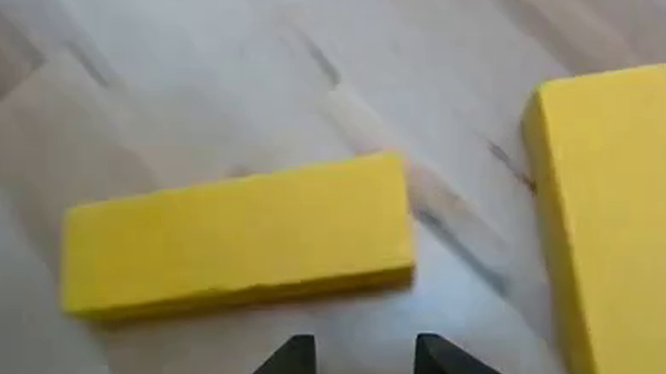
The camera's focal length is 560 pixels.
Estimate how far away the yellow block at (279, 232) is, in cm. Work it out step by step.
True size ≈ 7.7 cm
Edges: (63, 261), (409, 216)
Size in pixels = √((409 − 63)² + (261 − 216)²) = 349 px
Distance from the camera = focal length × true size / size in pixels = 560 × 7.7 / 349 = 12.4 cm
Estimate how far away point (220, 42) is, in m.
0.147
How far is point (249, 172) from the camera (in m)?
0.136
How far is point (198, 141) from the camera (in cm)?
14.1
